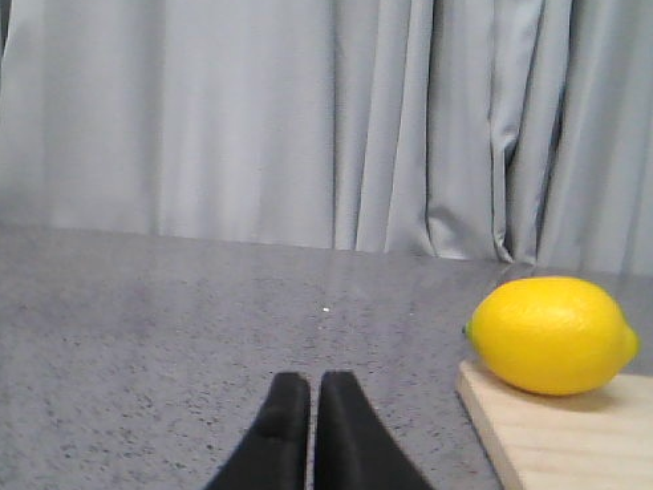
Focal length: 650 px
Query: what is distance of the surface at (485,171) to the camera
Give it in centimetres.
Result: 70.8 cm
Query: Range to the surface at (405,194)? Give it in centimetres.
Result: 71.4 cm
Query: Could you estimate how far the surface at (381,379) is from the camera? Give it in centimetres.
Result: 42.3 cm
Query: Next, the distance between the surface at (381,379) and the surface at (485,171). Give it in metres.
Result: 0.356 m
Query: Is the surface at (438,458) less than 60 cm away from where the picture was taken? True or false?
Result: true
